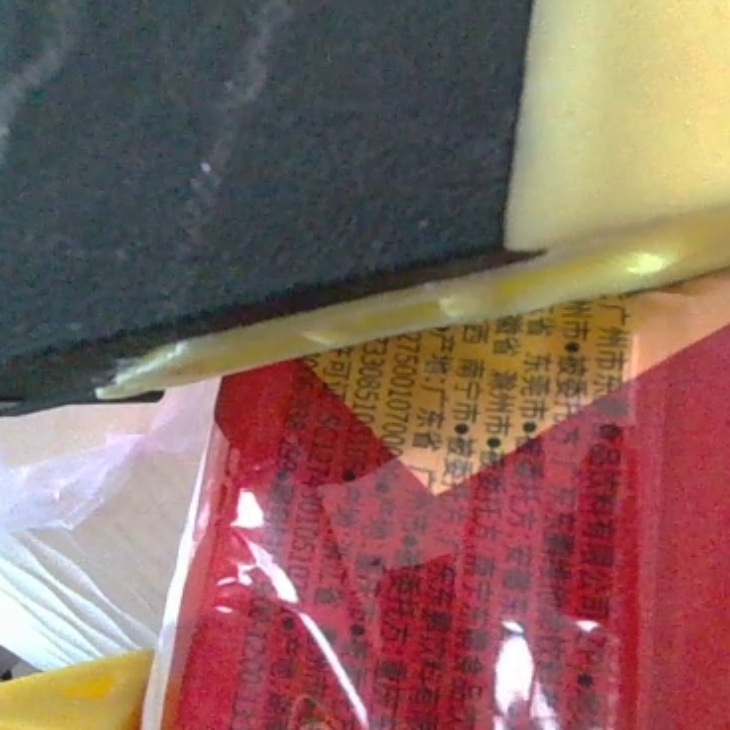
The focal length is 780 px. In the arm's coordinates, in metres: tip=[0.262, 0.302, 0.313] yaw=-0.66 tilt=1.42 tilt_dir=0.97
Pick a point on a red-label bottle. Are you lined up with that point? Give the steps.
Red-label bottle: pixel (504, 609)
Going straight down, the gripper lands at: (455, 675)
Offset right in the image ≈ 0.015 m
Offset up in the image ≈ -0.014 m, ignoring height (the point only appears above the landing spot because of the viewpoint)
Image right, in the arm's axes = (cos(yaw), sin(yaw)) = (cos(-0.66), sin(-0.66)) = (0.790, -0.613)
Image up, in the arm's axes = (-sin(yaw), cos(yaw)) = (0.613, 0.790)
Move = offset right × image right + offset up × image up = 0.015 × (0.790, -0.613) + (-0.014) × (0.613, 0.790) = (0.003, -0.020) m
Goal = tip + move = (0.262, 0.302) + (0.003, -0.020) = (0.265, 0.282) m
Length of the move = √(0.003² + (-0.020)²) = 0.02022 m
Lined up (within 0.02 m)? 0.02022 ≥ 0.02, so no
